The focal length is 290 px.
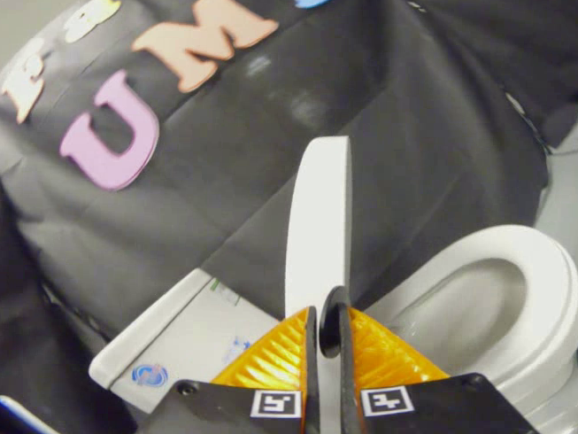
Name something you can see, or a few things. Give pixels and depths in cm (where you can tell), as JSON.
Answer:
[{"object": "white tank", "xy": [179, 342], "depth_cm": 37.4}, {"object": "white toilet lid", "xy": [320, 222]}]

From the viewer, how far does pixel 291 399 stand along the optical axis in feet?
0.226

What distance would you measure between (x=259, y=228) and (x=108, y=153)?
1.606 ft

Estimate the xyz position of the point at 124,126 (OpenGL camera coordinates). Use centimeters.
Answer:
(-46.3, 27.1, -67.0)

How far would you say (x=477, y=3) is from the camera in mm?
537

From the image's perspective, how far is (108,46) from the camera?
610mm

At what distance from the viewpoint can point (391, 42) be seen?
28.75 inches

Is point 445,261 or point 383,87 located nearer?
point 445,261

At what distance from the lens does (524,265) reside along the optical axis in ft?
0.792

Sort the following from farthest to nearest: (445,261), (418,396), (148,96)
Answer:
1. (148,96)
2. (445,261)
3. (418,396)

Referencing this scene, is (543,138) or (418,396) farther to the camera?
(543,138)

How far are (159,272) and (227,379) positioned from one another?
0.709m

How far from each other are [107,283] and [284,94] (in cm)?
76.7

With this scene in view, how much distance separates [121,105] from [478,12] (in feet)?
3.879

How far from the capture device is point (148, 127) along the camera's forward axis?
67.7 cm

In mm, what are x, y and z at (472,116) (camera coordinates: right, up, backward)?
(556, 351, -710)

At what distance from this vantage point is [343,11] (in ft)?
2.275

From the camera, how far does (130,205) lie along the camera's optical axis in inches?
27.37
